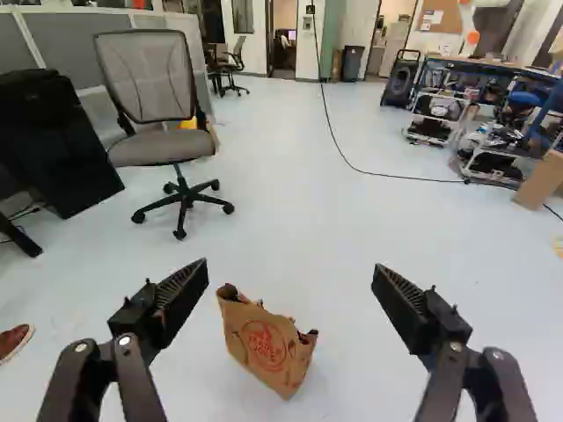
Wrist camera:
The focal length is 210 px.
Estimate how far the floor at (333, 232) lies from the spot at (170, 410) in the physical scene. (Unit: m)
1.20
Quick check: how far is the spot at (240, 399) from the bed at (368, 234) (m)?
Can't see any bed
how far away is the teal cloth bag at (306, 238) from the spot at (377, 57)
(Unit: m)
Not in frame
